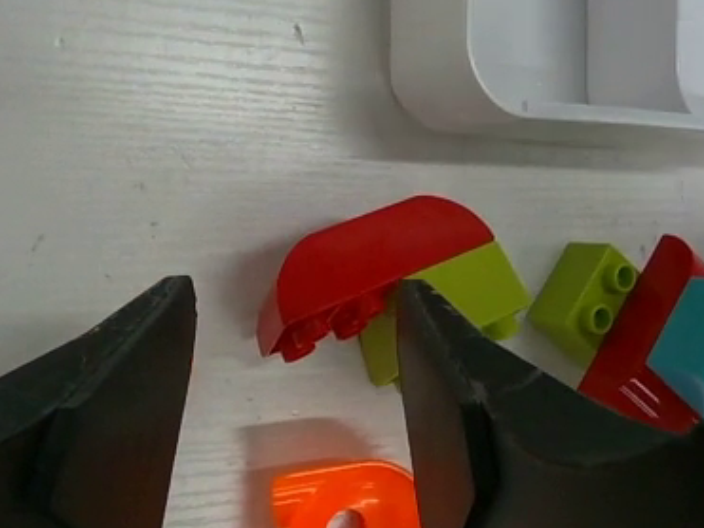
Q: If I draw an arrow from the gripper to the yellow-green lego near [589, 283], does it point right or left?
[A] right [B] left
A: A
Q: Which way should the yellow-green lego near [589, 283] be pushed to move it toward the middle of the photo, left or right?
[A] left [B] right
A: A
